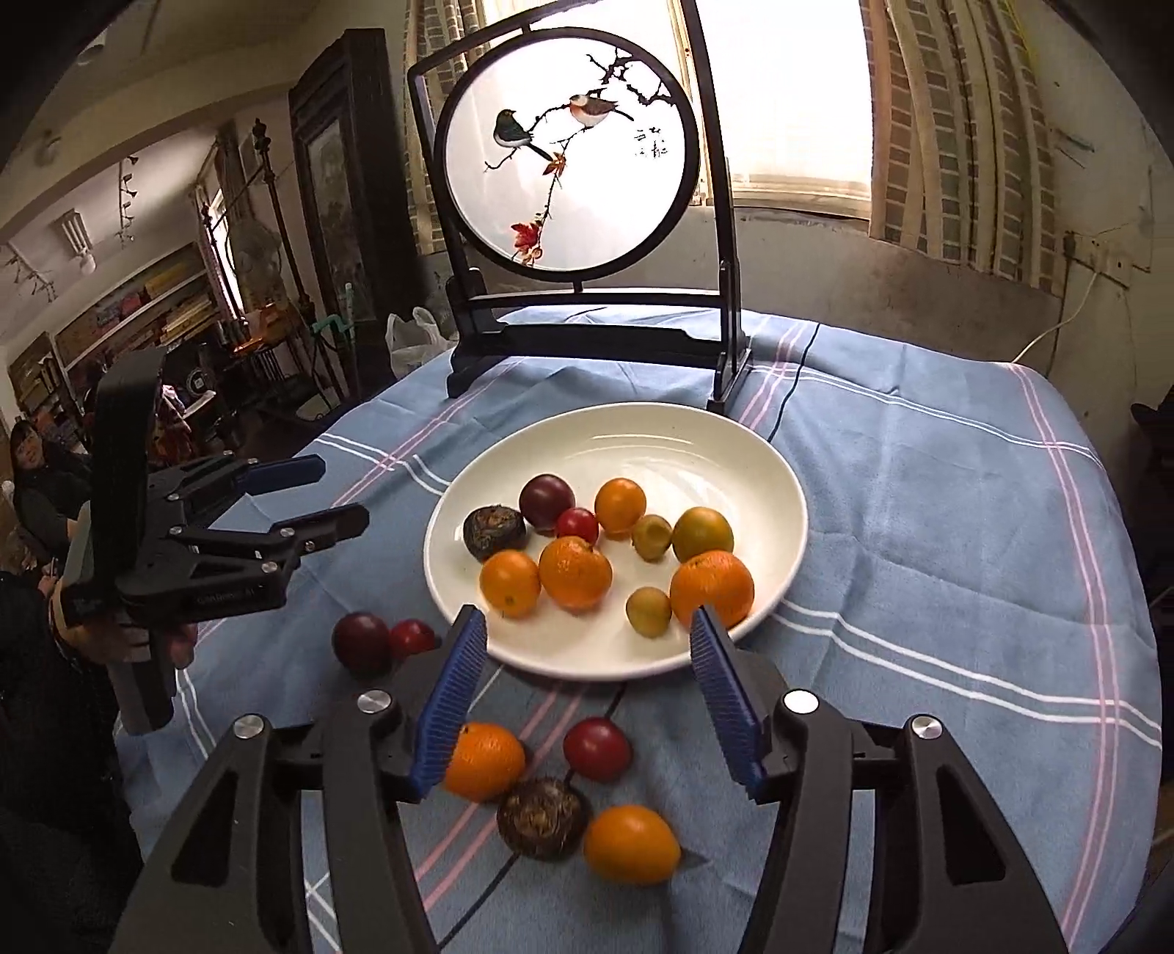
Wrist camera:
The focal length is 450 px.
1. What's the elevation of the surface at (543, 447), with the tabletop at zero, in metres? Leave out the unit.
0.016
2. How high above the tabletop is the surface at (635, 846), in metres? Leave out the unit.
0.032
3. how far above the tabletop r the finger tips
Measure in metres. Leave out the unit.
0.116
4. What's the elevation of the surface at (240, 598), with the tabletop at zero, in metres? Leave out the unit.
0.127
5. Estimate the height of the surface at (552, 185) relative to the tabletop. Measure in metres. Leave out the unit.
0.224
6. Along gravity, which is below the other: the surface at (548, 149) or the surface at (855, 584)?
surface at (855, 584)
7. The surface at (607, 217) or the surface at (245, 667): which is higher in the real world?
surface at (607, 217)
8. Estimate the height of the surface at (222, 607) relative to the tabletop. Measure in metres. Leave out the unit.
0.128
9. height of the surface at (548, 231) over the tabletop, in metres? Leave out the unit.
0.172
